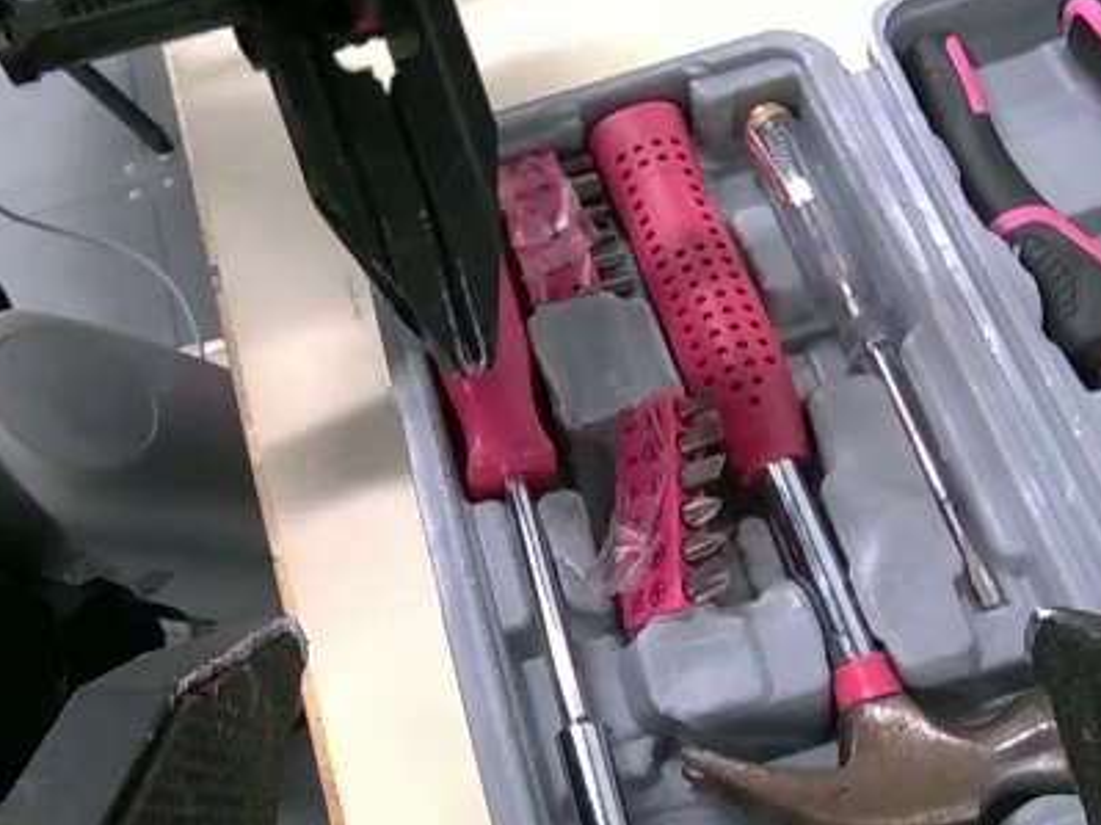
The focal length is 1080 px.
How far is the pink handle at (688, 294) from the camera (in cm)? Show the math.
True size ≈ 2.1 cm
Edges: (657, 308), (745, 270)
Size in the image = √((745 − 657)² + (308 − 270)²) = 96 px
Distance from the camera = focal length × true size / size in the image = 1080 × 2.1 / 96 = 23.6 cm
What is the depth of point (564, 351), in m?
0.24
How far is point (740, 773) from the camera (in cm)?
19.5
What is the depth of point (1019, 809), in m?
0.19
